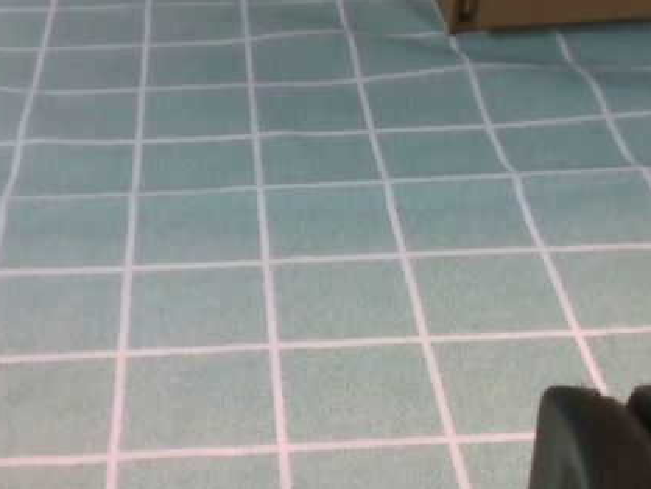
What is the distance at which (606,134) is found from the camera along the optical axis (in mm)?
395

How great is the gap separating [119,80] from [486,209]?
0.583 feet

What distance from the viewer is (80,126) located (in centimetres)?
39.5

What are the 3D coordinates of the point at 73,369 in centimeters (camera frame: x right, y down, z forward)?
(-7.9, 3.9, 29.2)

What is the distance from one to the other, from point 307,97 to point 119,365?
0.552ft

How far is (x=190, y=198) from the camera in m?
0.36

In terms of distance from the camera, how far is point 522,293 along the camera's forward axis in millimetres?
323

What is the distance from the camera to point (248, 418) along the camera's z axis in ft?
0.92

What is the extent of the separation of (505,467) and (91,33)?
299 mm

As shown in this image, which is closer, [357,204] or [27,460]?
[27,460]

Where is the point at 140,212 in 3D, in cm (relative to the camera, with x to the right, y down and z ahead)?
(-6.9, -1.2, 35.2)

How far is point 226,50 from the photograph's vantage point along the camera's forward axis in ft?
1.46

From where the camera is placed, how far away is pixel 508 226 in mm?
350

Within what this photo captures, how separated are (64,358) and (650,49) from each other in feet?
0.99

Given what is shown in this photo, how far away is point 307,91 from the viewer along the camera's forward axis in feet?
1.38

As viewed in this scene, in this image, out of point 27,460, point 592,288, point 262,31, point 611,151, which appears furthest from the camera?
point 262,31

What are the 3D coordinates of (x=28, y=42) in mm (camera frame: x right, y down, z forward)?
(-142, -97, 448)

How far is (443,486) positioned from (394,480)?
0.01 metres

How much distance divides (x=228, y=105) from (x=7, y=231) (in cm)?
11.5

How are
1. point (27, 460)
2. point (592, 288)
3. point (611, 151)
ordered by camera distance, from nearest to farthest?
point (27, 460)
point (592, 288)
point (611, 151)

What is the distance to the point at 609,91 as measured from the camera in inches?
16.54

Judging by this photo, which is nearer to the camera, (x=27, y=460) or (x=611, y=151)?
(x=27, y=460)

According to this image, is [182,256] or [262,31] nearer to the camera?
[182,256]
